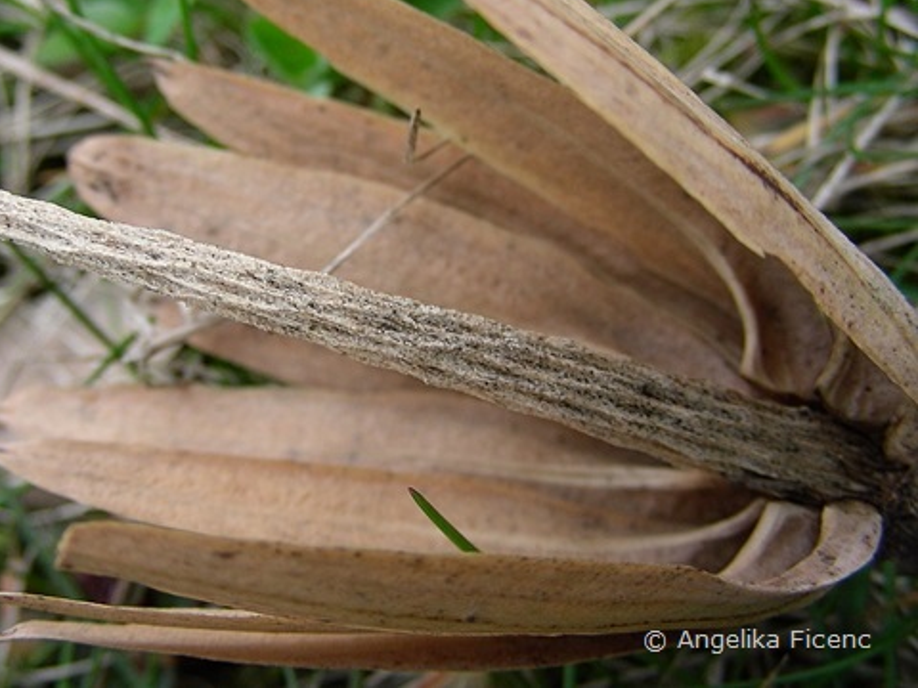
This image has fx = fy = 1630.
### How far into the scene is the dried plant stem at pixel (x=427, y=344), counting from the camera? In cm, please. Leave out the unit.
7.9

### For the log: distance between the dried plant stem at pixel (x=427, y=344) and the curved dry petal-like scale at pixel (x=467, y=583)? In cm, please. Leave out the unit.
1.2

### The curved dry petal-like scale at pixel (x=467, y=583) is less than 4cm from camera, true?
no

